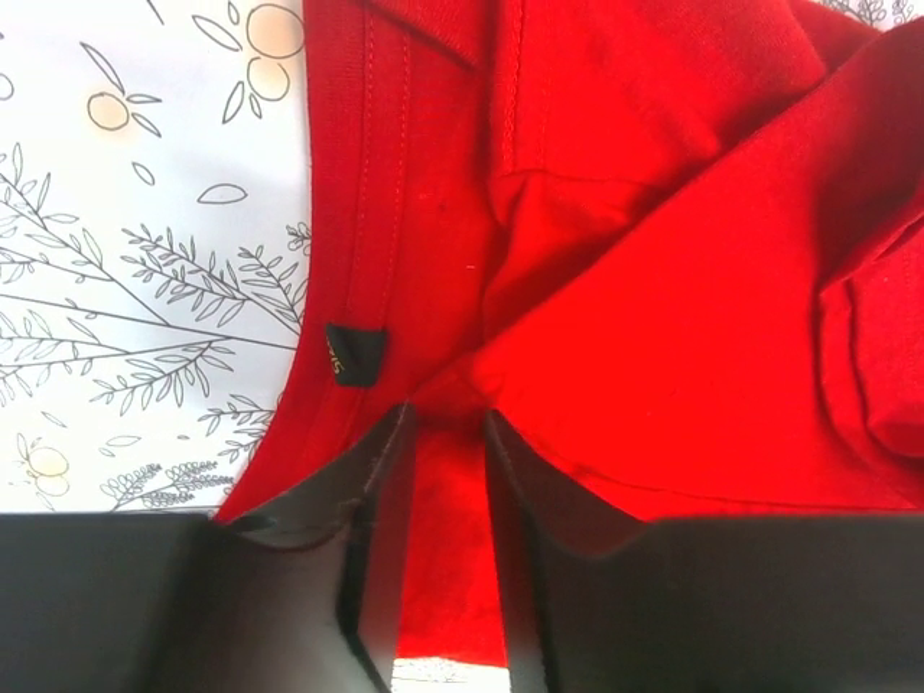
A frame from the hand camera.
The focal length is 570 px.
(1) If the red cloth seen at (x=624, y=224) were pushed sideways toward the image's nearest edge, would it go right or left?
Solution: Right.
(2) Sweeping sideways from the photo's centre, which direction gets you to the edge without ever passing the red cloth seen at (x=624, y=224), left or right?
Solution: Left.
